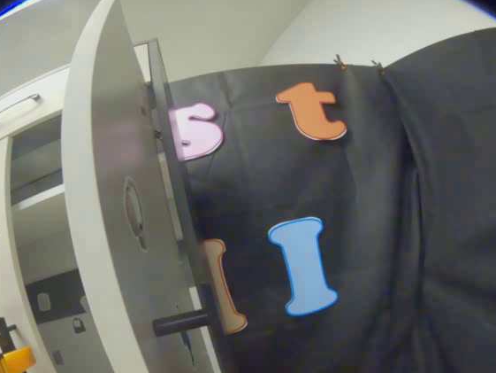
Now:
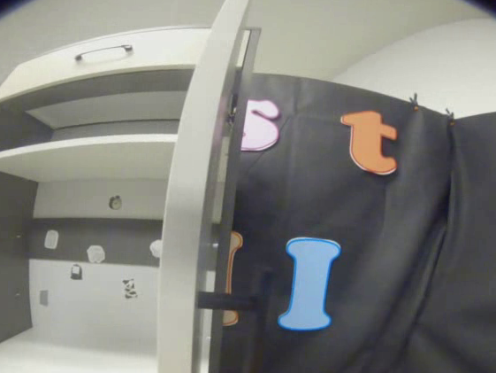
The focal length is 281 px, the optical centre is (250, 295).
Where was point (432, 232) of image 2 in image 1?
[405, 180]
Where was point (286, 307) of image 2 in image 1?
[290, 295]
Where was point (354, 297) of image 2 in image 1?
[353, 264]
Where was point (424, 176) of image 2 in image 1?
[377, 129]
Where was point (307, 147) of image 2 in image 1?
[253, 136]
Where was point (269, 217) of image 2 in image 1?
[241, 214]
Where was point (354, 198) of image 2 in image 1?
[318, 169]
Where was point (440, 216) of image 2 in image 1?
[407, 162]
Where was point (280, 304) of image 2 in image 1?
[279, 294]
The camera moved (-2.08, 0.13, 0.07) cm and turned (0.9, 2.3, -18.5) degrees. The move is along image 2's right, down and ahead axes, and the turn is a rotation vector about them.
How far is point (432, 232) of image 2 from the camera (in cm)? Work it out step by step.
In image 1: (405, 180)
Lens distortion: too large to triangulate
Depth by eye ≈ 68.7 cm
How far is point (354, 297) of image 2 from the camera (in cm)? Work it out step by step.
In image 1: (353, 264)
Lens distortion: too large to triangulate
Depth by eye ≈ 71.6 cm
